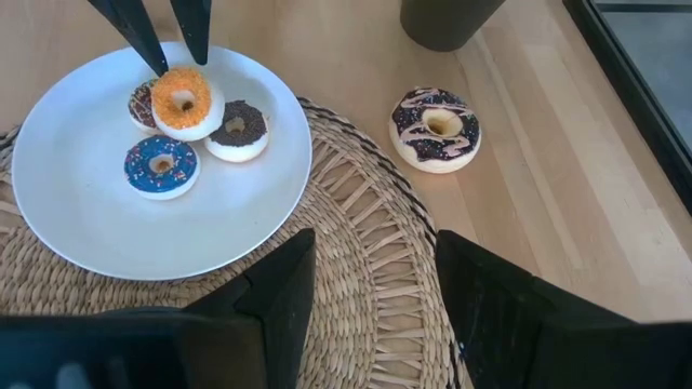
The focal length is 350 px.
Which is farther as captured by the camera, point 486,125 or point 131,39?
point 486,125

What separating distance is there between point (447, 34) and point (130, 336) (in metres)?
0.392

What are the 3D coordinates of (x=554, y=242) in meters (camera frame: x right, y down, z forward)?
(0.184, 0.042, 0.310)

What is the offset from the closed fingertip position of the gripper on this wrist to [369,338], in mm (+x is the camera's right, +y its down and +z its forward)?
(6, 81, 135)

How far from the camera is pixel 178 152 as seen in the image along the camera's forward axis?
0.249m

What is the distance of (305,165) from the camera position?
0.265 meters

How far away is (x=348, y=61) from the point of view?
0.355 meters

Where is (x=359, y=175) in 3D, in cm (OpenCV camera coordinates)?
(1.1, -1.7, 29.7)

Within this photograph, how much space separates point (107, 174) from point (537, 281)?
0.930 ft

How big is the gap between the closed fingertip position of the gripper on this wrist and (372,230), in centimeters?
17.0

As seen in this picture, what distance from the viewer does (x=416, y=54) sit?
37.5cm

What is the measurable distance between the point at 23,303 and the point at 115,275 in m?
0.067

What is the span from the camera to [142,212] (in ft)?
0.816

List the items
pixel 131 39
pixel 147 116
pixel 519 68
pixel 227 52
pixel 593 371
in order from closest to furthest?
pixel 593 371 → pixel 131 39 → pixel 147 116 → pixel 227 52 → pixel 519 68

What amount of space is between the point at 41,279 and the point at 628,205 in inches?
19.27

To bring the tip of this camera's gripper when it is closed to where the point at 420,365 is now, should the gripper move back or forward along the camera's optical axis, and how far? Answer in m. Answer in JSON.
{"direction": "forward", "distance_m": 0.135}

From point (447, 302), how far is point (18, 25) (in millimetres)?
415

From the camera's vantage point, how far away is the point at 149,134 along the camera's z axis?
0.264 metres

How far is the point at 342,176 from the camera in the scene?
29.4cm

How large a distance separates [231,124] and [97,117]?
0.104 meters

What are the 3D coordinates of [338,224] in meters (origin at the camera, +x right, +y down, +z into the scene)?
(-0.006, 0.022, 0.275)

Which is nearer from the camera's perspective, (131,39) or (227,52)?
(131,39)

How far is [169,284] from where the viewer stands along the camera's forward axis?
0.237 m

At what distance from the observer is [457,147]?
29.7 cm

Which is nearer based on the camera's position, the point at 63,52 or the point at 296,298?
the point at 296,298

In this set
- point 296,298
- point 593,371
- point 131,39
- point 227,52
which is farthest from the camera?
point 227,52

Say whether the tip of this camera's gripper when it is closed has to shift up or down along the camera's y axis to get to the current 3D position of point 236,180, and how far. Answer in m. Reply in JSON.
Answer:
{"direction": "up", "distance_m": 0.030}
